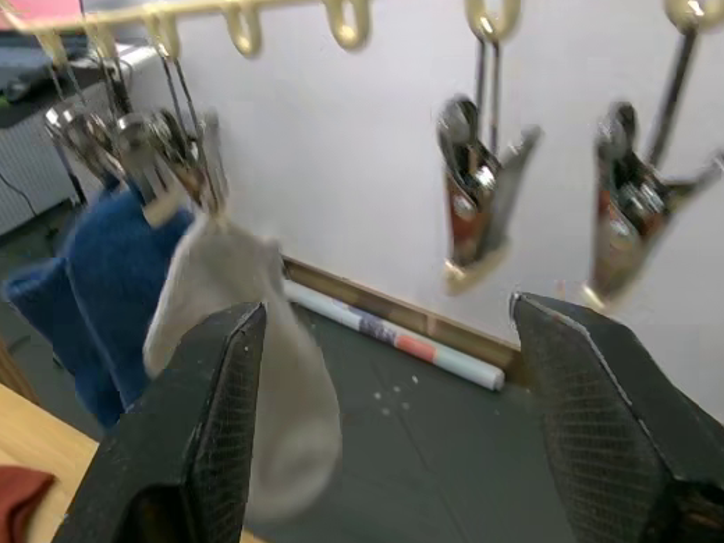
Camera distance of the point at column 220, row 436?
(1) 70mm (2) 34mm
(1)
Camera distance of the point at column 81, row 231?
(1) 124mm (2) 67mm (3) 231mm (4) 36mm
(3)
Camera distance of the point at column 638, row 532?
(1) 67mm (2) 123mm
(1)
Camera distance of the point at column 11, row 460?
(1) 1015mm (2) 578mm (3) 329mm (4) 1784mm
(3)
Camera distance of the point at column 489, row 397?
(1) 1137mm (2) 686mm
(1)
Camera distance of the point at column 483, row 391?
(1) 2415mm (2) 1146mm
(2)
